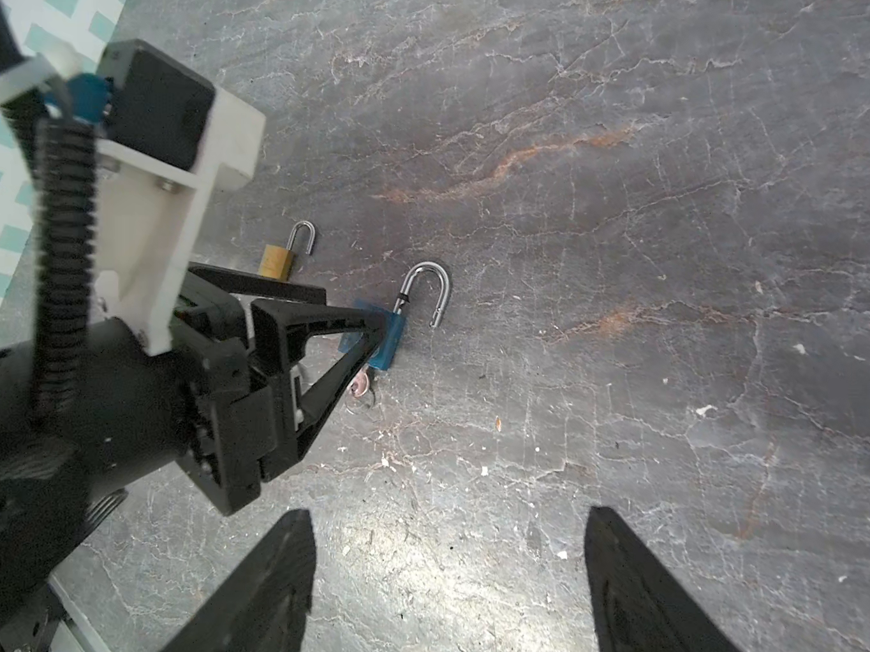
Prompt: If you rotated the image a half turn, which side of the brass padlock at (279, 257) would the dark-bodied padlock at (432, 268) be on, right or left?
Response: left

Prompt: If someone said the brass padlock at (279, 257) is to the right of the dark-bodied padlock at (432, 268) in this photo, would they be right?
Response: no

